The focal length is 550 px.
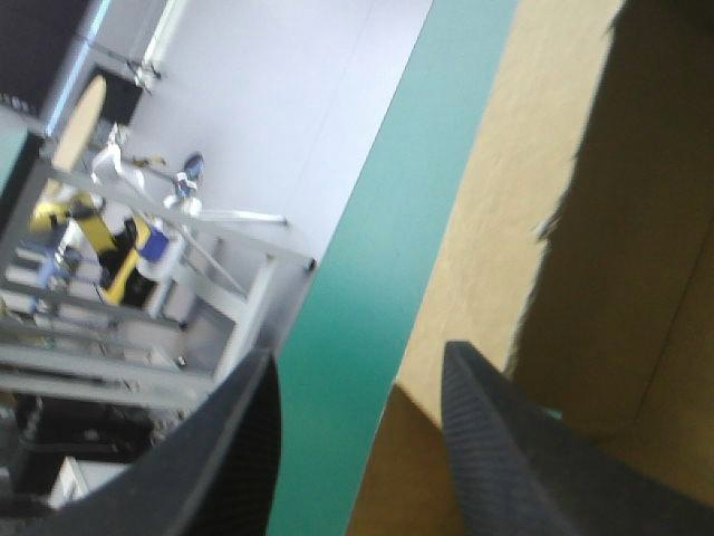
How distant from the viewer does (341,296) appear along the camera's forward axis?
0.658 meters

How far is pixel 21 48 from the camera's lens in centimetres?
516.5

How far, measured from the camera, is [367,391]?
563 millimetres

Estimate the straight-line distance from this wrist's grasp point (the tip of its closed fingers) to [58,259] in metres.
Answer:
6.366

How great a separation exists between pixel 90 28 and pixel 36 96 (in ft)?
2.846

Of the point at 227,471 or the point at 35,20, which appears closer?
the point at 227,471

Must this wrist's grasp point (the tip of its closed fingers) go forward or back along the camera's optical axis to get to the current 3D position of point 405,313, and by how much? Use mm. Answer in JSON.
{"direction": "forward", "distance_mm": 449}

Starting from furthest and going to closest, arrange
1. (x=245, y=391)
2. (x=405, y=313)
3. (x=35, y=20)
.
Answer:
1. (x=35, y=20)
2. (x=405, y=313)
3. (x=245, y=391)

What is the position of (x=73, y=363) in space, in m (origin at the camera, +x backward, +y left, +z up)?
(-1.805, 0.905, -0.398)

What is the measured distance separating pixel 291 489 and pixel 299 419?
72 mm

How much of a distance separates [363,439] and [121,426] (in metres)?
3.158

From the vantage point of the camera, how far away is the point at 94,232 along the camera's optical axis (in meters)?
5.742

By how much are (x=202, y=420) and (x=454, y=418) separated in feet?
0.156

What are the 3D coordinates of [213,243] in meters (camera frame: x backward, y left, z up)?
(-3.971, 0.997, -0.024)

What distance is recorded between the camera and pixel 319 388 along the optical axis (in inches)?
24.33

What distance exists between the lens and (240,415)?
0.088m

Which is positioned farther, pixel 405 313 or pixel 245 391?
pixel 405 313

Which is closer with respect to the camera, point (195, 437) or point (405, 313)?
point (195, 437)

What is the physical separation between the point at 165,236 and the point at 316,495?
3169mm

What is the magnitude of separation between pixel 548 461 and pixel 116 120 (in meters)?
6.328

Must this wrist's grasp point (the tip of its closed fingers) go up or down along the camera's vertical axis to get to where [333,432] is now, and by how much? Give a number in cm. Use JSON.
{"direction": "down", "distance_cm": 16.8}

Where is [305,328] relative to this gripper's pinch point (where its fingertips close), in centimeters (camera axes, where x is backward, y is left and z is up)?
(-56.4, 6.0, -7.8)

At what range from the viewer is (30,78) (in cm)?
527.1

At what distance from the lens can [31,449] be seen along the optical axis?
2911 mm

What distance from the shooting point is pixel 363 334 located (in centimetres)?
60.2

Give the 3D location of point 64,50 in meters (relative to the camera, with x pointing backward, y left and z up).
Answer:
(-5.402, 2.790, 1.841)

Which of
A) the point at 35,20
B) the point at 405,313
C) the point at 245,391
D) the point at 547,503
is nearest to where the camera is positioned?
the point at 547,503
